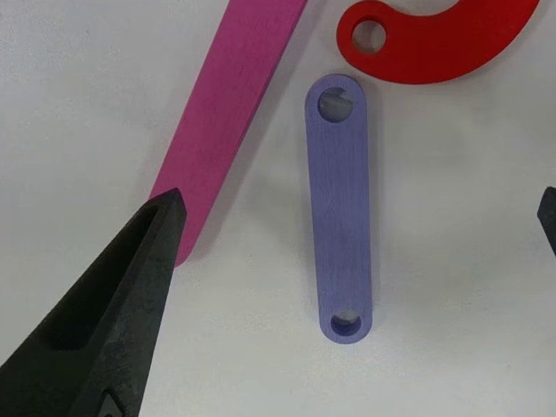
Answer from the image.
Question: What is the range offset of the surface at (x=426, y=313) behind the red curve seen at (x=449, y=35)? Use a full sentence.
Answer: Depth-wise, the surface at (x=426, y=313) exceeds the red curve seen at (x=449, y=35) by 1.3 in.

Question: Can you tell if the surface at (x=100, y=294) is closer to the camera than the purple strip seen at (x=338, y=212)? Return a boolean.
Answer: true

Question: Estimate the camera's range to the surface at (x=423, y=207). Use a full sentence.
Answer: Looking through the camera, the surface at (x=423, y=207) is about 5.7 in away.

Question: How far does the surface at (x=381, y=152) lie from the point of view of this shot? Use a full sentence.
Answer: The depth of the surface at (x=381, y=152) is 5.5 in.

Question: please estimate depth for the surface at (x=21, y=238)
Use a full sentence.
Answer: Relative to the camera, the surface at (x=21, y=238) sits at a depth of 6.3 in.

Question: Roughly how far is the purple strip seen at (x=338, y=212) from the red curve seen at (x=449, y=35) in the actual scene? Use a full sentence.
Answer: The Euclidean distance from the purple strip seen at (x=338, y=212) to the red curve seen at (x=449, y=35) measures 2.4 in.

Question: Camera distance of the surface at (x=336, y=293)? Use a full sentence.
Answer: The surface at (x=336, y=293) lies at roughly 5.9 in from the camera.

